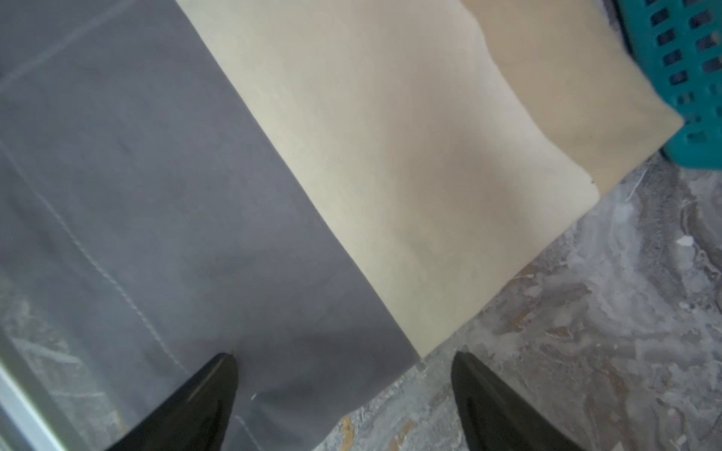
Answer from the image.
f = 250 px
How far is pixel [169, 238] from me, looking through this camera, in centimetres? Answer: 11.1 centimetres
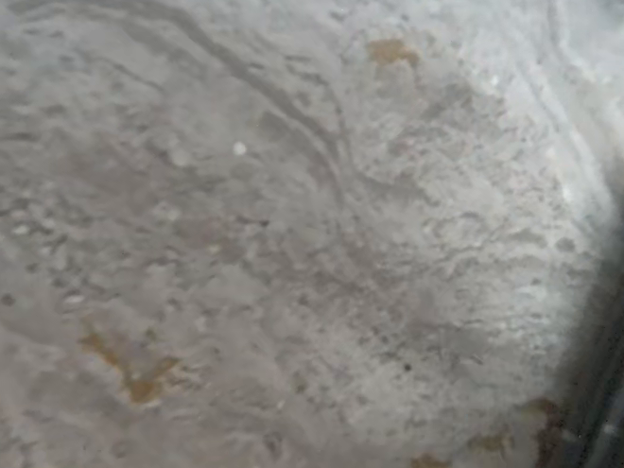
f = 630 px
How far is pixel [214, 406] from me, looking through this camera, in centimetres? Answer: 10.2 centimetres
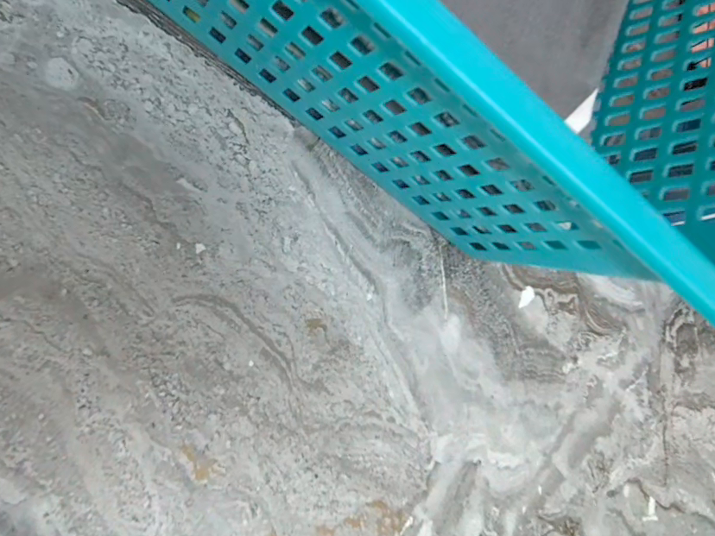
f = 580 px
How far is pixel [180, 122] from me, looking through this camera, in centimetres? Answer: 19.7 centimetres
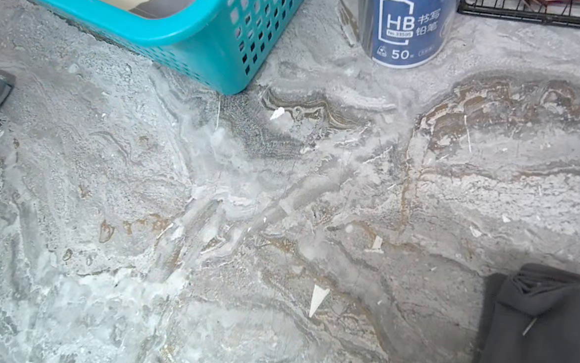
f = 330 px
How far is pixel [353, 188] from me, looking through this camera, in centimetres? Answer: 23.0 centimetres
